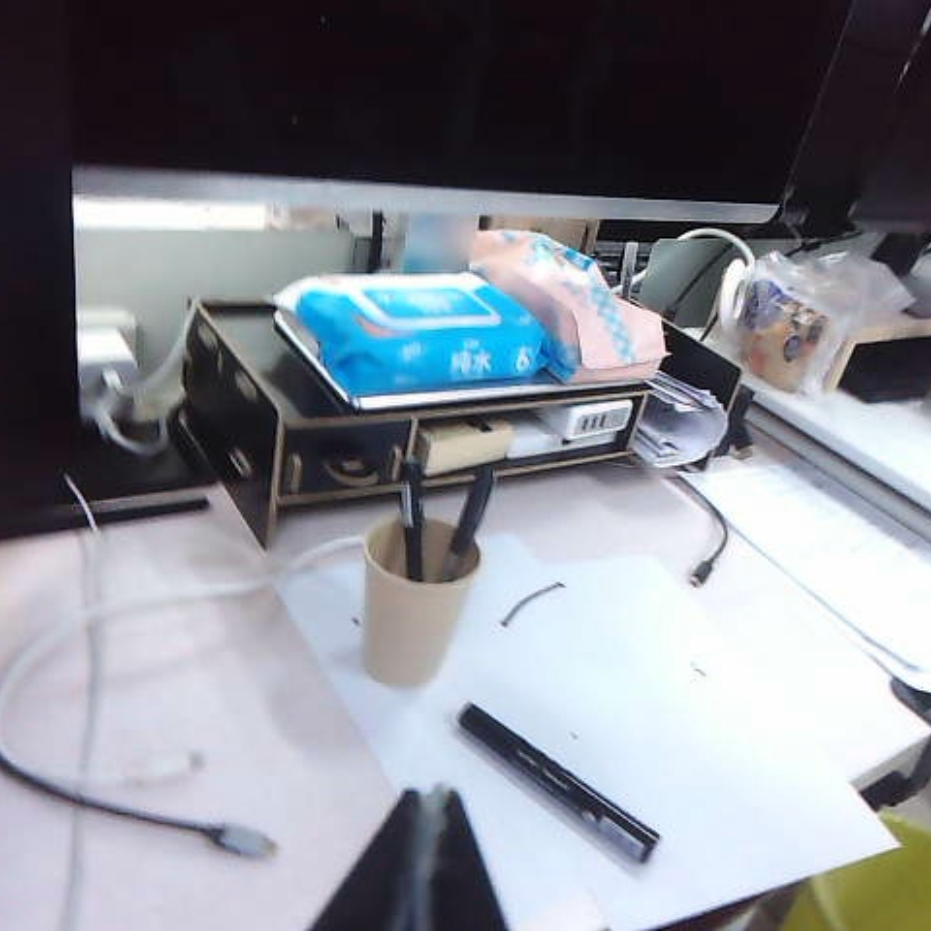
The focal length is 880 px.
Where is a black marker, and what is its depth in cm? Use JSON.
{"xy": [528, 761], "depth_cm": 52.3}
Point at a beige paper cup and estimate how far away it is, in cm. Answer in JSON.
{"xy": [412, 615], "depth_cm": 53.0}
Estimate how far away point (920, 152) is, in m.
1.036
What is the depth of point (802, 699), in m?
0.650
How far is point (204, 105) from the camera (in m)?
0.535
